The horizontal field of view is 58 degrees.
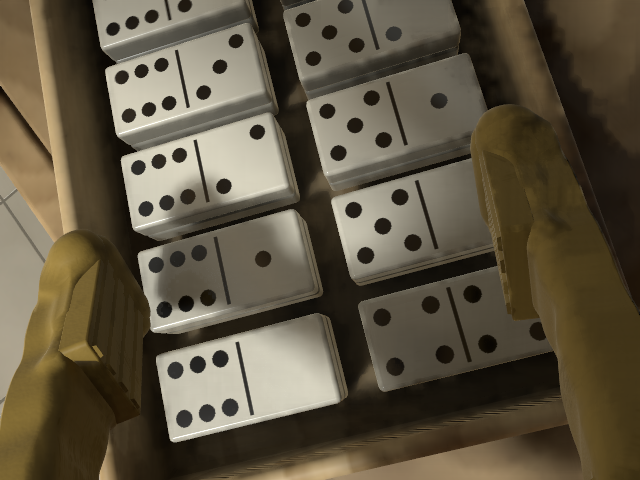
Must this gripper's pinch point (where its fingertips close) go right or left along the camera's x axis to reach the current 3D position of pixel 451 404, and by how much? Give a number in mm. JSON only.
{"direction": "right", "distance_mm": 42}

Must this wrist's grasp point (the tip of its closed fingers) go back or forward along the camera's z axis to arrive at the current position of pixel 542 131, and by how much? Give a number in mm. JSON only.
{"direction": "back", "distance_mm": 22}

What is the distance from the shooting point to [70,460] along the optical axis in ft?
0.300

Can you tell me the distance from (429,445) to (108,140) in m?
0.138

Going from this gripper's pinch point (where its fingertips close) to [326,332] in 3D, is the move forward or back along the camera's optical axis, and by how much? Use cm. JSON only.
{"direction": "forward", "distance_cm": 1.9}

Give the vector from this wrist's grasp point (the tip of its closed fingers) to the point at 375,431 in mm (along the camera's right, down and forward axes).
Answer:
(21, 57, 25)

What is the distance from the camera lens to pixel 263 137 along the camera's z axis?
0.545ft

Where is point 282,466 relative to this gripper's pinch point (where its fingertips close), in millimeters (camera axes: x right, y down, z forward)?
(-4, 58, 3)

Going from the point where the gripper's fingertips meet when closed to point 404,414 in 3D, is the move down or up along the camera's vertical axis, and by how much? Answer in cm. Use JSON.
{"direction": "down", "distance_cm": 5.3}

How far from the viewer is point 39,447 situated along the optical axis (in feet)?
0.288

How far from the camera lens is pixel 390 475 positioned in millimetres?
166

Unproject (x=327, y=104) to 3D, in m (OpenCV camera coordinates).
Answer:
(0.002, -0.039, 0.165)

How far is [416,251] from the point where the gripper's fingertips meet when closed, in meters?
0.036

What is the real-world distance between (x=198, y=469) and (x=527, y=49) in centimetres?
14.7

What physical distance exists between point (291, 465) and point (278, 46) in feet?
0.423

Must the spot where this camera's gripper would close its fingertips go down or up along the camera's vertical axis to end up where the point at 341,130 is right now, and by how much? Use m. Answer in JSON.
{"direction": "up", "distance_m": 0.027}

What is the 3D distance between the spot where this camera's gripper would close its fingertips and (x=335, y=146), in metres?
0.036

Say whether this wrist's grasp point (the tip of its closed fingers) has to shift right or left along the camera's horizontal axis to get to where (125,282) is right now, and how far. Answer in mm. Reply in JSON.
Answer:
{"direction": "left", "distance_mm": 40}

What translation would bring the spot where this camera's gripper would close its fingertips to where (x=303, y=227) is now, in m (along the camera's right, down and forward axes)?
(0.000, 0.000, 0.031)

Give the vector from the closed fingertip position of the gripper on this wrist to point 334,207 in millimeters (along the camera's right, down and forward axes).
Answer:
(9, -5, 24)
